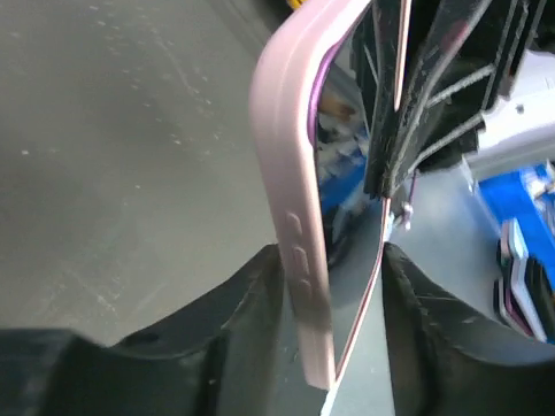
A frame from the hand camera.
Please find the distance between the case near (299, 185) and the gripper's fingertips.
about 7.3 centimeters
